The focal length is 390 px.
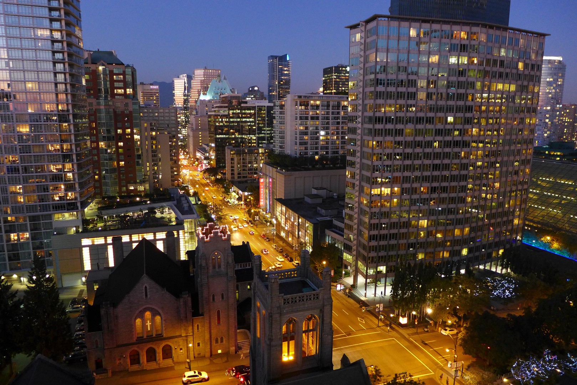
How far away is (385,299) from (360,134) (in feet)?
109

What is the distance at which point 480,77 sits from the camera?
79.1 meters

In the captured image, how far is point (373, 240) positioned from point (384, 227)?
3.20 metres

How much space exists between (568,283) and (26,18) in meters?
114

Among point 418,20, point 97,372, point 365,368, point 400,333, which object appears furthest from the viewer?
point 418,20

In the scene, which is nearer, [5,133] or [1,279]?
[1,279]

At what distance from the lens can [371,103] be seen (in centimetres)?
7488

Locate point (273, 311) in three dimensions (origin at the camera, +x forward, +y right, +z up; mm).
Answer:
(30953, -1212, -9486)

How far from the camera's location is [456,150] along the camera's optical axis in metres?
79.6

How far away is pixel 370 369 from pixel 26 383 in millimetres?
34810

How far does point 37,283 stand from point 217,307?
78.1ft

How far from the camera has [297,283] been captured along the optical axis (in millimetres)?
36188

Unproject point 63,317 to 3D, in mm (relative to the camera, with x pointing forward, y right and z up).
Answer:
(52188, -30375, -16859)

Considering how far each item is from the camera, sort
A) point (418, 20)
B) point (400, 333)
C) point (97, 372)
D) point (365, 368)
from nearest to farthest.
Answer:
1. point (365, 368)
2. point (97, 372)
3. point (400, 333)
4. point (418, 20)

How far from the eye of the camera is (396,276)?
66.2 metres

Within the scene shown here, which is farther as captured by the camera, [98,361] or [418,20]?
[418,20]

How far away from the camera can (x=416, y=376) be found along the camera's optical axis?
51312 millimetres

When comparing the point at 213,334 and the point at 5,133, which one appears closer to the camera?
the point at 213,334

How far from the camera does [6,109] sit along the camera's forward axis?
260ft

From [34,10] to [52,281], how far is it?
58738mm

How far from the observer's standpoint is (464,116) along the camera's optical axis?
7900 cm

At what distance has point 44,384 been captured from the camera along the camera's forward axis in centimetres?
3086

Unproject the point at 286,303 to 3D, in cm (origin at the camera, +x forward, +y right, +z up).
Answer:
(3152, -16, -908)
